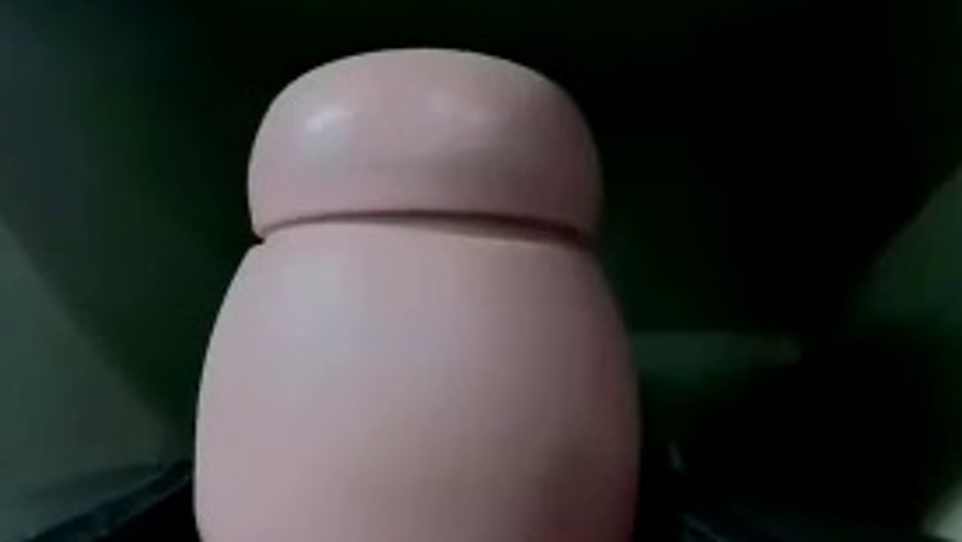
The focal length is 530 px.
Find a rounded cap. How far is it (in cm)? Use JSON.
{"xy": [421, 131], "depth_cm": 6.9}
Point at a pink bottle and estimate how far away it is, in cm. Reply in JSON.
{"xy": [421, 379], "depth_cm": 5.9}
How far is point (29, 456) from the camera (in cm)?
14.8
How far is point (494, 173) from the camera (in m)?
0.067
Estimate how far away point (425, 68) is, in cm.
8.0
